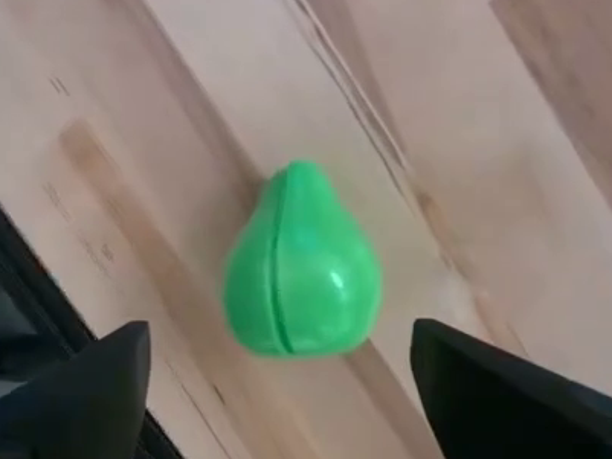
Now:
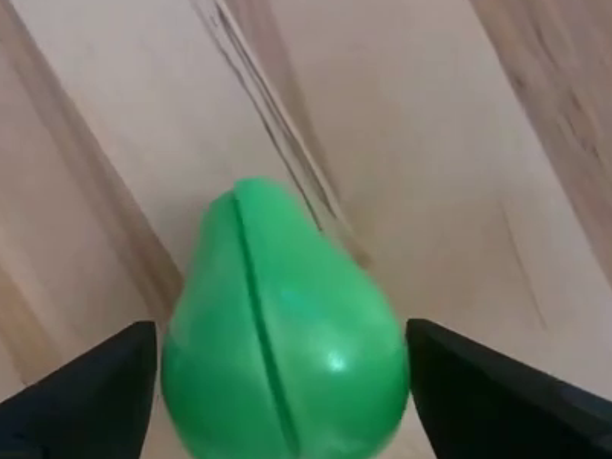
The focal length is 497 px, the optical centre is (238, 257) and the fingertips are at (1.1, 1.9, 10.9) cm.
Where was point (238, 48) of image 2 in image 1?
[331, 54]
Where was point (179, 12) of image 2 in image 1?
[283, 28]
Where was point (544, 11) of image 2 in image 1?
[547, 18]
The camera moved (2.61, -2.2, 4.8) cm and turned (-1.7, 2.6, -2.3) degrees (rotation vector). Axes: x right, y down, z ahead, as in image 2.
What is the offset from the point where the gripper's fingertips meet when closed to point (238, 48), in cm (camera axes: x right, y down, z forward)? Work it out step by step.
Same point in image 1: (331, 54)
Lens distortion: small
With the camera's turn undone = (331, 54) rotated by (1.7, -2.6, 2.3) degrees = (317, 42)
Parallax in x = 317 - 238 = 79 px
Pixels from centre = 317 - 238 = 79 px
Depth = (focal length · move right - pixels from centre · move ahead) / parallax = (497 · 2.61 - 79 · 4.8) / 79 = (1297.17 - 379.2) / 79 = 917.97 / 79 = 11.6 cm
Right of the camera = (x - centre x) · depth / focal length = (238 - 238) · 11.6 / 497 = 0.0 cm
Down from the camera = (y - centre y) · depth / focal length = (48 - 257) · 11.6 / 497 = -4.9 cm
Offset = (right, down, depth) - fingertips = (0.0, -4.9, 11.6) - (1.1, 1.9, 10.9) = (-1.1, -6.8, 0.7) cm
Between the fingers? no
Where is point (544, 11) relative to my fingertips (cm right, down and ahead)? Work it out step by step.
Same point in image 1: (547, 18)
Lens distortion: small, but the point shifts too little to triangulate reliably
Depth by eye ≈ 10.2 cm
Right of the camera = (x - centre x) · depth / focal length = (544 - 238) · 10.2 / 497 = 6.3 cm
Down from the camera = (y - centre y) · depth / focal length = (11 - 257) · 10.2 / 497 = -5.0 cm
Offset = (right, down, depth) - fingertips = (6.3, -5.0, 10.2) - (1.1, 1.9, 10.9) = (5.2, -6.9, -0.7) cm
Between the fingers? no
